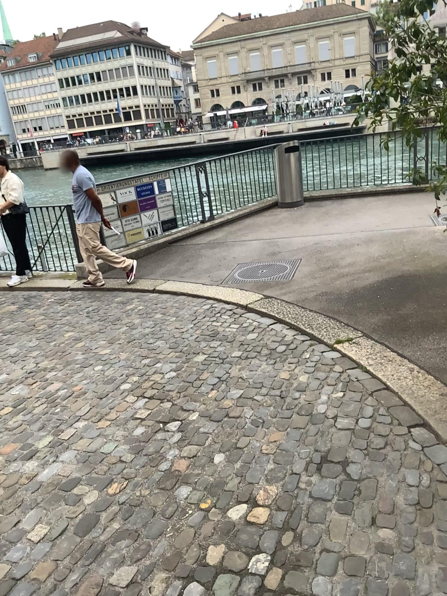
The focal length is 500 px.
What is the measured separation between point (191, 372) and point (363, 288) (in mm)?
2027

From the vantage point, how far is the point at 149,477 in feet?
8.25

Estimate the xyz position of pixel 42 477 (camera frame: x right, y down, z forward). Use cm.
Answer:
(-95, 98, 262)

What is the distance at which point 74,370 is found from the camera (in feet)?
13.0

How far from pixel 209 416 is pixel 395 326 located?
178 cm

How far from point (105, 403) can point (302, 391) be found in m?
1.33

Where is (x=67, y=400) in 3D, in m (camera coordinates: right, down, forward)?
(-1.08, 0.76, 3.45)

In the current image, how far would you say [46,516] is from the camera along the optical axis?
2.32 metres

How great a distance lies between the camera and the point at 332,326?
4.18 metres

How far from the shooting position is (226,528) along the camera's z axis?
6.91 feet

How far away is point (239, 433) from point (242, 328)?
1.75 metres

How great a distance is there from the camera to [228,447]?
2688 millimetres

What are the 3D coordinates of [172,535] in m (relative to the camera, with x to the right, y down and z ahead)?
(-0.21, 1.04, 2.11)

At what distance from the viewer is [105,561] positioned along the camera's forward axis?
6.62 feet

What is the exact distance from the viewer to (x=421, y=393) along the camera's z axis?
9.72ft

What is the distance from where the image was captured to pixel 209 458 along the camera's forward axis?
2.60 metres
